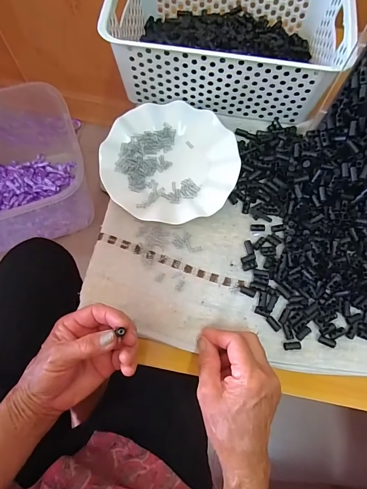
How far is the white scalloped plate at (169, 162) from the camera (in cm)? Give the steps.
Edge pixels: (99, 162), (241, 162)
Physical size ≈ 19.6 cm
Size in pixels = 241 - 99 = 142 px
Focal length ≈ 320 px
Distance from the camera = focal length × physical size / size in pixels = 320 × 19.6 / 142 = 44.2 cm
